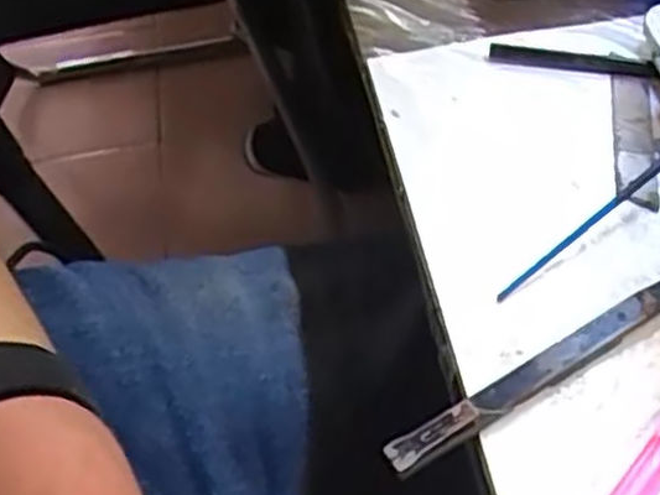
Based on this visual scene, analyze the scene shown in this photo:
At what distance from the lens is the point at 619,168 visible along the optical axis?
0.372 m

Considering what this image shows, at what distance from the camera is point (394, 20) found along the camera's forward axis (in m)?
0.465

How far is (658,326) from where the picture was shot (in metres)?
0.314

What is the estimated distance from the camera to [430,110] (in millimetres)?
413

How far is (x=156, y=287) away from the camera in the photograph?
483mm

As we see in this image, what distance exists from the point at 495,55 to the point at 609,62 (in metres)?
0.055

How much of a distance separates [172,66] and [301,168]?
726 mm

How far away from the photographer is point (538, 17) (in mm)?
437

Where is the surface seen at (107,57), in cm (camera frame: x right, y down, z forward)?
(-41.7, -36.5, 182.0)

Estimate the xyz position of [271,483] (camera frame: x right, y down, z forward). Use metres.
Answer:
(-0.026, 0.110, 0.434)

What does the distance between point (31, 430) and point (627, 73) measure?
0.295m

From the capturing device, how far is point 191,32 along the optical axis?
70.45 inches

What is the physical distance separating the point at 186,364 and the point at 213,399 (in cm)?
2.2

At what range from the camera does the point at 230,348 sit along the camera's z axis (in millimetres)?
464

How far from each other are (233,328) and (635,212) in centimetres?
21.7

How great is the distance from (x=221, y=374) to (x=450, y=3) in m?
0.221

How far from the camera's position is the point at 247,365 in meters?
0.462

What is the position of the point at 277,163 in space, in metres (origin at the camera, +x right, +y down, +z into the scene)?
(-0.070, -0.119, 1.301)
